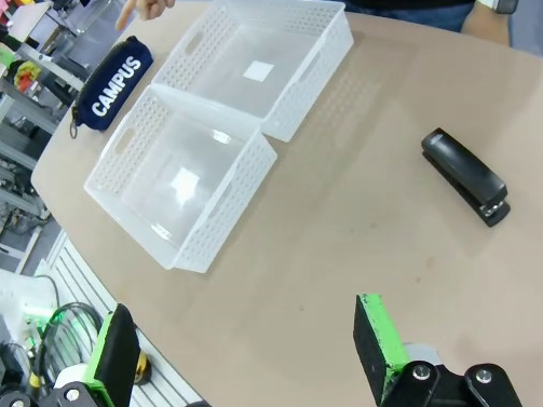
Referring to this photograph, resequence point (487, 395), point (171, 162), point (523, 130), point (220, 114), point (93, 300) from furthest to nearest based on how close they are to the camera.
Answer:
1. point (93, 300)
2. point (171, 162)
3. point (220, 114)
4. point (523, 130)
5. point (487, 395)

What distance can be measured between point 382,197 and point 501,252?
15.1 cm

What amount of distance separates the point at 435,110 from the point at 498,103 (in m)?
0.081

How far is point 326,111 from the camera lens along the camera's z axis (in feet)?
1.732

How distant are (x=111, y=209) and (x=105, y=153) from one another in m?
0.118

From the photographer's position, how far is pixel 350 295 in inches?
16.45

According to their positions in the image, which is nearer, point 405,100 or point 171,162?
point 405,100

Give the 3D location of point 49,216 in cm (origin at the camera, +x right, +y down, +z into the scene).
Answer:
(-160.1, 8.3, 251.5)

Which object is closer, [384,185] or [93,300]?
[384,185]

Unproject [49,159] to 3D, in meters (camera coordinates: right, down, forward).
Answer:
(-0.578, -0.118, 0.905)

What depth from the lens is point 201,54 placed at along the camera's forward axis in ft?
2.220

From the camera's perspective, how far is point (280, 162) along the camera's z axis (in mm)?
532

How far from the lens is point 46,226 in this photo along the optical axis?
250.9 cm

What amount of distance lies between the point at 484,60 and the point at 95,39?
3593 mm

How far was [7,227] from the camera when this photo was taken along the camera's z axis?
291.5 cm

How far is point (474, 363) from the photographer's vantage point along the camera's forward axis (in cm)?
32.7

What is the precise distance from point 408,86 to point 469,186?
193 millimetres

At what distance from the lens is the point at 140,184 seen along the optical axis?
66.0 cm

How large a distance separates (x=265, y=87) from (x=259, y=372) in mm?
416

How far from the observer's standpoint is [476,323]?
0.342 meters

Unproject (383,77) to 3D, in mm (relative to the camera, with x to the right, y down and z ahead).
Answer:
(152, -174, 504)

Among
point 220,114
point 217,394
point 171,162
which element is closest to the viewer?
point 217,394

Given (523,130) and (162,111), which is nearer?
(523,130)
